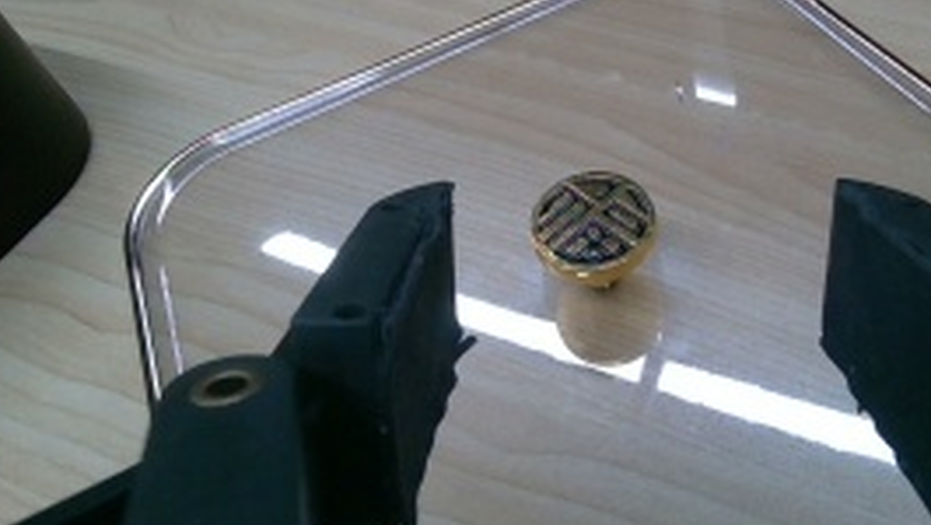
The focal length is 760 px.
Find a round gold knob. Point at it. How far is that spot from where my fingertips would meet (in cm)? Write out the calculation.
Where the fingertips would meet: at (636, 226), depth: about 11.2 cm
Round gold knob: at (596, 225), depth: about 19.6 cm
Forward = object depth - fingertip depth = 19.6 - 11.2 = 8.4 cm
Right of the fingertips: about -0.4 cm
Down from the fingertips: about 0.5 cm
Straight-line distance = sqrt(forward^2 + right^2 + down^2) = sqrt(8.4^2 + (-0.4)^2 + 0.5^2) = 8.4 cm
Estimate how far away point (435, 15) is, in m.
0.31
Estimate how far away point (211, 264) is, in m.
0.24
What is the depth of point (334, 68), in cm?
29.3
